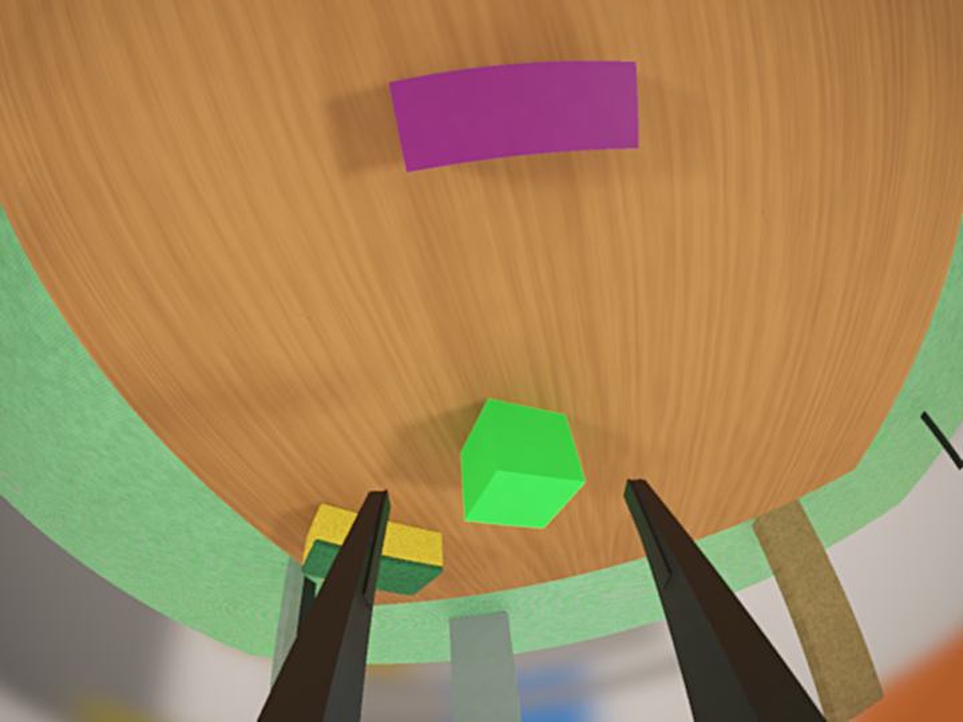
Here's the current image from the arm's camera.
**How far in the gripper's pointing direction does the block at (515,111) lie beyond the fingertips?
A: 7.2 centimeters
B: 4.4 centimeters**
B

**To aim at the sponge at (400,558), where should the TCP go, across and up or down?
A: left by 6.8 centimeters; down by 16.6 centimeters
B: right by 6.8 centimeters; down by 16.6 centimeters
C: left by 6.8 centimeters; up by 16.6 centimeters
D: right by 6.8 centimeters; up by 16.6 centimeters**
A

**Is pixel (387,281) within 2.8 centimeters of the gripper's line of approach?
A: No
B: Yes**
A

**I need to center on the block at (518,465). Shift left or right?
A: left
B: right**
B

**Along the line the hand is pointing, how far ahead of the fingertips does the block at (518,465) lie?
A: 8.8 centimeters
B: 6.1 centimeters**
B

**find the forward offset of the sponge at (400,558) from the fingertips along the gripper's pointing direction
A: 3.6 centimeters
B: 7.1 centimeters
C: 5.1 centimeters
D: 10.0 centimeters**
D

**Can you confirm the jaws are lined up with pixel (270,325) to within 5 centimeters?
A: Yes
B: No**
B

